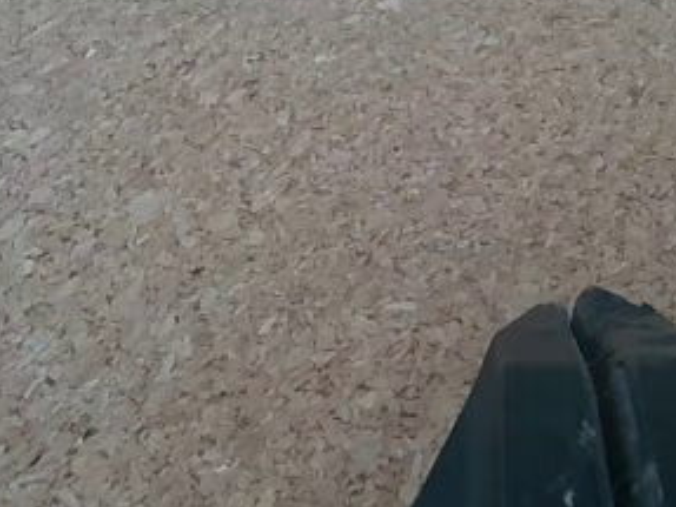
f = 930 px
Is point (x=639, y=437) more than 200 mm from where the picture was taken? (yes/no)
No

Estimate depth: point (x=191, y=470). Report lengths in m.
~0.103 m

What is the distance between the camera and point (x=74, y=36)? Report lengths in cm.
~15.8 cm

